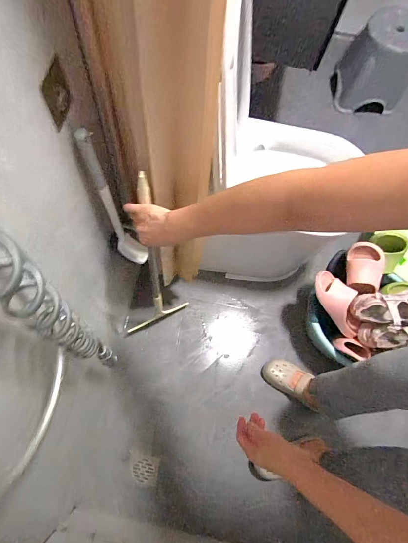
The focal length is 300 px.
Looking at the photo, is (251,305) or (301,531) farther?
(251,305)

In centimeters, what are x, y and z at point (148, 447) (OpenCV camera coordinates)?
(-19.0, 61.3, 92.6)

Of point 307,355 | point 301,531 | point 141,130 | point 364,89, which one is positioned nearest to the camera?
point 141,130

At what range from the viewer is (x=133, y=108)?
57.0 centimetres

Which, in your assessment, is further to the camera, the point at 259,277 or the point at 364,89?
the point at 364,89

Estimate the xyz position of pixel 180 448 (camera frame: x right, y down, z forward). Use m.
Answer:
(-0.080, 0.627, 0.950)

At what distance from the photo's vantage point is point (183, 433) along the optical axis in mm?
970

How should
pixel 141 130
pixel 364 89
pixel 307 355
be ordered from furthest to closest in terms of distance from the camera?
pixel 364 89 > pixel 307 355 > pixel 141 130

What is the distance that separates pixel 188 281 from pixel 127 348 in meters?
0.350

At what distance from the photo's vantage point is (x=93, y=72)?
0.501 meters

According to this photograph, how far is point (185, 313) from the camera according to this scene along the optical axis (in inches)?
44.65

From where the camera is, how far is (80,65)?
48.6 cm

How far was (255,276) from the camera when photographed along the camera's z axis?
1.193 m

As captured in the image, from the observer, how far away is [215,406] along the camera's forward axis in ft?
3.409

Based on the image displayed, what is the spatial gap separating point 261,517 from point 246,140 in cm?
119.0

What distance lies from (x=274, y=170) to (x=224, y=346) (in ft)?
2.094

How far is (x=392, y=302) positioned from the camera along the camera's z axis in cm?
88.8

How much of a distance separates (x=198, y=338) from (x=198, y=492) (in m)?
0.523

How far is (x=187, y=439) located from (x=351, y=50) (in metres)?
1.652

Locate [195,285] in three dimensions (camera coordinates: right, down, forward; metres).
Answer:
(-0.036, 0.066, 1.166)

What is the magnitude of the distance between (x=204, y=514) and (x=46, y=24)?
3.955 feet

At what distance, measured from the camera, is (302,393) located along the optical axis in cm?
99.0

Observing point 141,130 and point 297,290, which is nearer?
point 141,130
